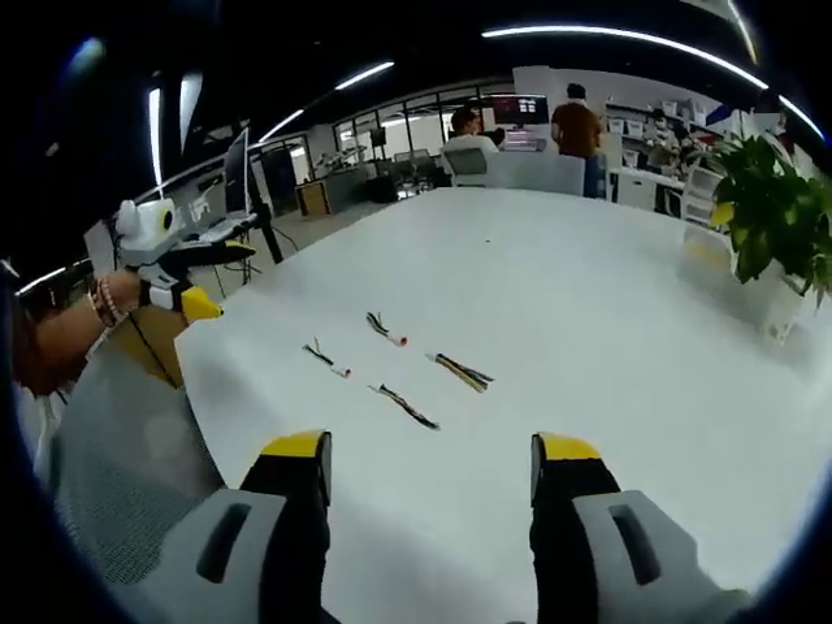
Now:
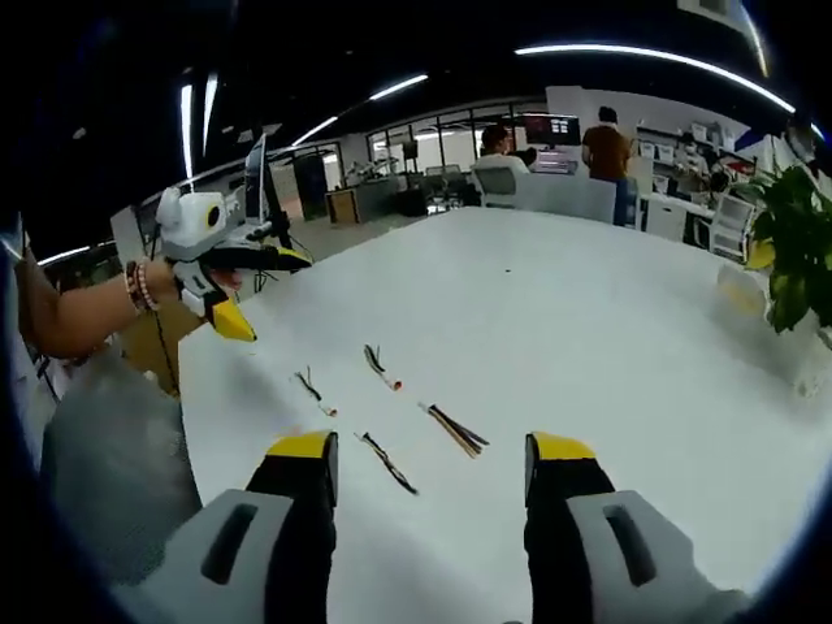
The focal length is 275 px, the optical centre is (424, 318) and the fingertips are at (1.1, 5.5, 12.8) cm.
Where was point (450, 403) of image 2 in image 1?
[453, 351]
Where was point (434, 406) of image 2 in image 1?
[440, 354]
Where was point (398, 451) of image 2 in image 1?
[413, 396]
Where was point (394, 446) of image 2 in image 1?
[409, 392]
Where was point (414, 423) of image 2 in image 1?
[423, 370]
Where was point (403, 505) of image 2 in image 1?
[420, 447]
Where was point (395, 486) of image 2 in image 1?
[415, 425]
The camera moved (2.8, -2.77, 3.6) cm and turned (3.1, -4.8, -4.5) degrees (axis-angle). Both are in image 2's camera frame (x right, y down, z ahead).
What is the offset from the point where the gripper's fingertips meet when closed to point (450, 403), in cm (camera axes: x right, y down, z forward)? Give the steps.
Same point in image 1: (453, 351)
Lens distortion: too large to triangulate
Estimated depth ≈ 26.4 cm
Right of the camera ≈ 2.6 cm
Down from the camera ≈ 8.5 cm
From the fingertips = (right, down, depth) − fingertips = (2.6, 8.5, 26.4) − (1.1, 5.5, 12.8) = (1.5, 3.0, 13.6) cm
Between the fingers? no
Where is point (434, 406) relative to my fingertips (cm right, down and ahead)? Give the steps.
Same point in image 1: (440, 354)
Lens distortion: too large to triangulate
Estimated depth ≈ 25.9 cm
Right of the camera ≈ 1.0 cm
Down from the camera ≈ 8.6 cm
From the fingertips = (right, down, depth) − fingertips = (1.0, 8.6, 25.9) − (1.1, 5.5, 12.8) = (-0.1, 3.1, 13.1) cm
Between the fingers? no
